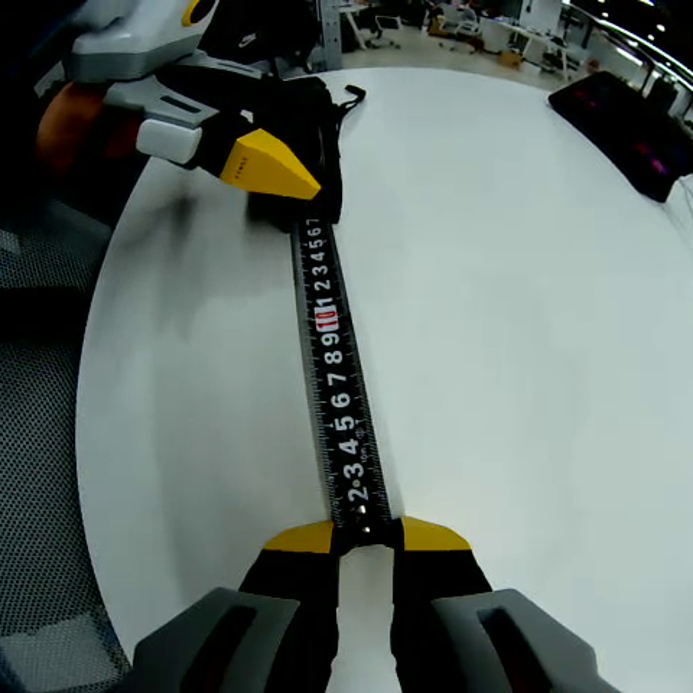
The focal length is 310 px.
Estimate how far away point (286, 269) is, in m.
0.167
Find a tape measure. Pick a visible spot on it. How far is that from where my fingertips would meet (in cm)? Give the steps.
Where the fingertips would meet: pixel (375, 507), depth ≈ 12.5 cm
Tape measure: pixel (345, 441), depth ≈ 11.7 cm
Forward = object depth - fingertip depth = 11.7 - 12.5 = -0.8 cm
Right of the fingertips ≈ -1.2 cm
Down from the fingertips ≈ -3.3 cm
Straight-line distance = √(forward² + right² + down²) = √((-0.8)² + (-1.2)² + (-3.3)²) = 3.6 cm
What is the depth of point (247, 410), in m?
0.141
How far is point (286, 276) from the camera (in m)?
0.165
